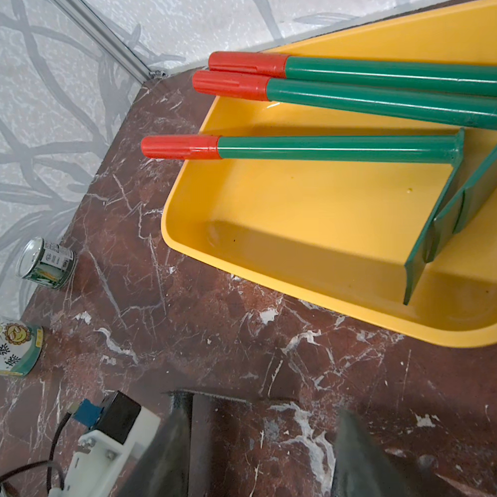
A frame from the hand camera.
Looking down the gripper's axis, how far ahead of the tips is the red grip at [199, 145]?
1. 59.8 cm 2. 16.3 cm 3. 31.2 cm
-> 3. 31.2 cm
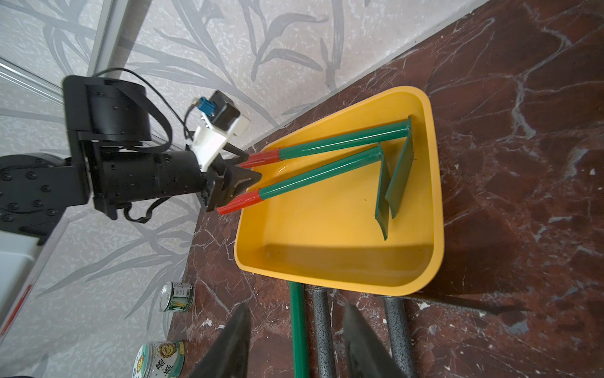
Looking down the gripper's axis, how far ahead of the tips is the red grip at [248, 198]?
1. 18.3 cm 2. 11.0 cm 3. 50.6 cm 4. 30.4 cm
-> 4. 30.4 cm
